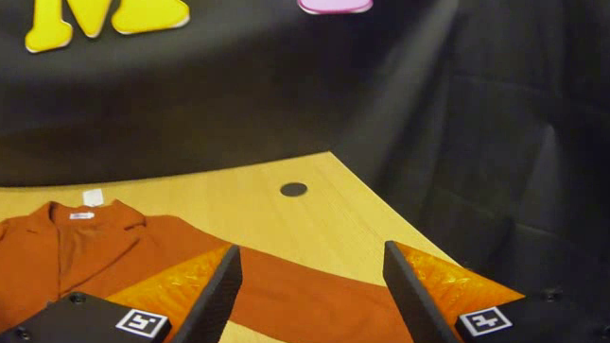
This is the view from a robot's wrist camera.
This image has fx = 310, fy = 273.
Measure the table at <275, 214> to the outstretched sleeve at <313, 315>, straight line.
1) 23 cm 2) 94 cm 3) 46 cm
1)

Along the camera's depth axis, how much farther is the table at <275, 214> than the outstretched sleeve at <313, 315>?
1) 9 cm 2) 19 cm
2)

Is point <252, 184> less than 100 cm away from where the picture was taken?
1) No 2) Yes
2)

What's the distance to point <504, 265> from the camera position?
1) 35 cm 2) 68 cm
2)

